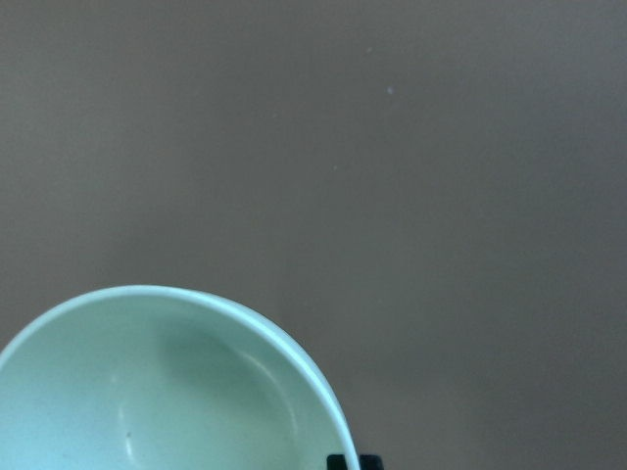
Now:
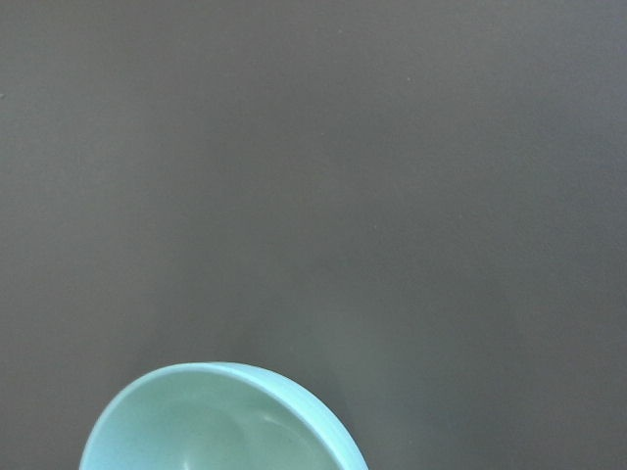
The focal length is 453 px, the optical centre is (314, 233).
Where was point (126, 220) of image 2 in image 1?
[83, 278]
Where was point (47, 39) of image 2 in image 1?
[6, 96]
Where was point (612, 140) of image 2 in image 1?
[512, 243]
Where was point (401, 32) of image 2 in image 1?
[327, 122]
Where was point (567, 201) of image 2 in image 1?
[471, 296]
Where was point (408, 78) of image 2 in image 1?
[332, 168]
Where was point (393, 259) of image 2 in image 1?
[318, 336]
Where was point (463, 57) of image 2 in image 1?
[382, 152]
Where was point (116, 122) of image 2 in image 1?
[71, 184]
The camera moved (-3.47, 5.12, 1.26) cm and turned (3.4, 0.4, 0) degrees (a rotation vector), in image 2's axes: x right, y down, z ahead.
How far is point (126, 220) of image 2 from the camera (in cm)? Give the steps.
In image 1: (83, 278)
Lens distortion: small
With the camera's turn undone = (83, 278) rotated by (-3.4, -0.4, 0) degrees = (77, 306)
Disparity in y = 306 − 220 = 86 px
Pixels from centre = 306 − 233 = 73 px
Depth = (focal length × move down − pixels from centre × move ahead) ÷ disparity = (453 × 5.12 − 73 × 1.26) ÷ 86 = (2319.36 − 91.98) ÷ 86 = 2227.38 ÷ 86 = 25.9 cm
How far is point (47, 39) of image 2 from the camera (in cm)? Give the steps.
In image 1: (6, 96)
Lens distortion: small
With the camera's turn undone = (6, 96) rotated by (-3.4, -0.4, 0) degrees = (6, 124)
Disparity in y = 124 − 39 = 85 px
Pixels from centre = 124 − 233 = -109 px
Depth = (focal length × move down − pixels from centre × move ahead) ÷ disparity = (453 × 5.12 − (-109) × 1.26) ÷ 85 = (2319.36 − (-137.34)) ÷ 85 = 2456.7 ÷ 85 = 28.9 cm
